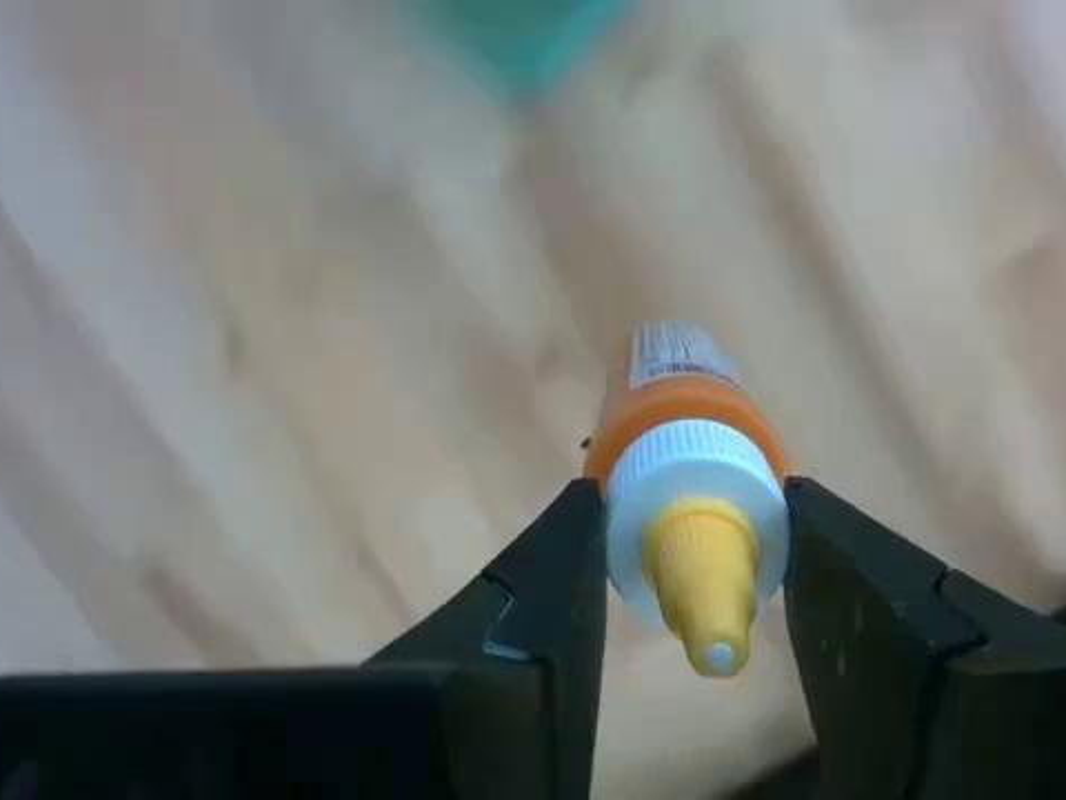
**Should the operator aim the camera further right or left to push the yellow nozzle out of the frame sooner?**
left

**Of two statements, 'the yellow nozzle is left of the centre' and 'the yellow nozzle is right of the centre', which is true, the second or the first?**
the second

